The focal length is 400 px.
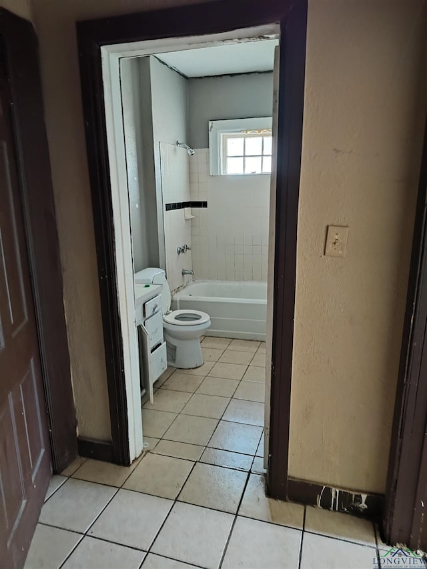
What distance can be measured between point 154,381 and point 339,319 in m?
1.59

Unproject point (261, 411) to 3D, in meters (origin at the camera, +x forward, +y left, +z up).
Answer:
(2.52, -0.31, -0.80)

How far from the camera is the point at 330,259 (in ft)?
5.00

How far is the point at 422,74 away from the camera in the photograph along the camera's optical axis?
1296 mm

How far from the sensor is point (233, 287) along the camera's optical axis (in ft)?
13.8

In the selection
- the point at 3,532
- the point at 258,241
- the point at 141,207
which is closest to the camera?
the point at 3,532

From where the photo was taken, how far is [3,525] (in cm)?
132

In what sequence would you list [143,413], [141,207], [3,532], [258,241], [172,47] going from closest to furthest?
[3,532]
[172,47]
[143,413]
[141,207]
[258,241]

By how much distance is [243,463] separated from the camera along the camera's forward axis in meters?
2.04

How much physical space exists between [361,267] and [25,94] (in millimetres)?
1497

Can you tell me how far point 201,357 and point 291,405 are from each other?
1580 mm

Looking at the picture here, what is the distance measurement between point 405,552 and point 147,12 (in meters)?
2.29

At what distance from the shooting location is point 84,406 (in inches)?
80.2

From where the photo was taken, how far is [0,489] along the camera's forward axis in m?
1.32

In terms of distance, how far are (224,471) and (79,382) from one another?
86 cm

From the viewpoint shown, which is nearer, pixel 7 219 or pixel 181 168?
pixel 7 219

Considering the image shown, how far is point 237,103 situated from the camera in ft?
12.9

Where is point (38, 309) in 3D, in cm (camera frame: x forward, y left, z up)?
(176, 78, -11)

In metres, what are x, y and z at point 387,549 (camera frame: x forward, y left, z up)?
(1.55, -0.68, -1.04)

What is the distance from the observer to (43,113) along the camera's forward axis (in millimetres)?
1697

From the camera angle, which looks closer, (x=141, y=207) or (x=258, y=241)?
(x=141, y=207)

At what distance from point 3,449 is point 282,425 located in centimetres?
109

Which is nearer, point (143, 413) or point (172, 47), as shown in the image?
point (172, 47)
